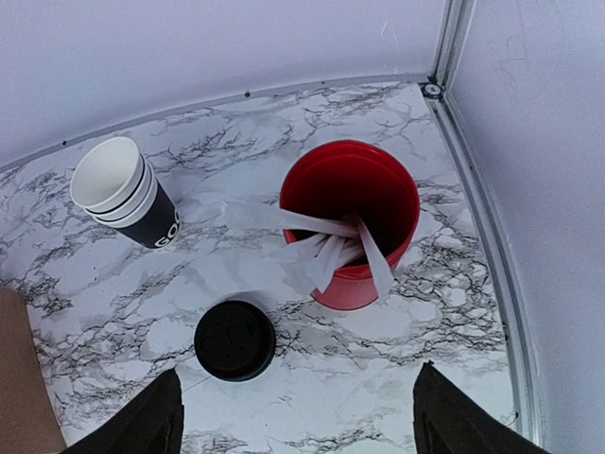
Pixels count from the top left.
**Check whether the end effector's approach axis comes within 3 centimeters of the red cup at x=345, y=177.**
no

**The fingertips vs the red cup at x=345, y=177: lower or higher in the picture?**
The fingertips are lower in the picture.

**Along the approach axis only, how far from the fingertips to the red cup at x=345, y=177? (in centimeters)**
22.0 centimeters in the pointing direction.

